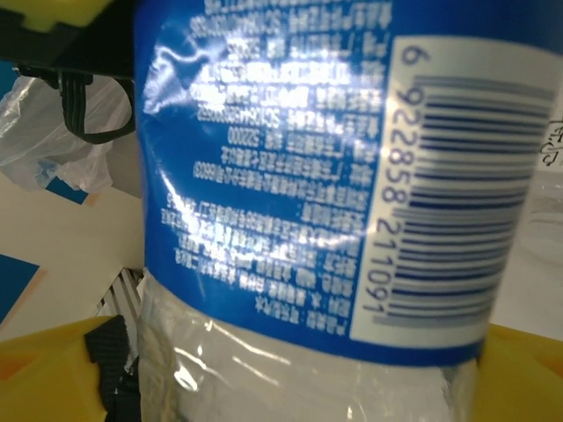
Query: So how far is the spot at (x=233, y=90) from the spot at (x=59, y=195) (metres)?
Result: About 0.586 m.
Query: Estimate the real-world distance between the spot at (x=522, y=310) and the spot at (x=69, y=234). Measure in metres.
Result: About 0.617 m.
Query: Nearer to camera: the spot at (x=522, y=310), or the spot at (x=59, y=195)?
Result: The spot at (x=522, y=310).
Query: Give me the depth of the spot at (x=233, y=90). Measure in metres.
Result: About 0.061 m.
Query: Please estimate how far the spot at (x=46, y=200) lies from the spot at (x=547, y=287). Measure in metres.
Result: About 0.625 m.
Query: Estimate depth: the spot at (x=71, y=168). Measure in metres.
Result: About 0.330 m.
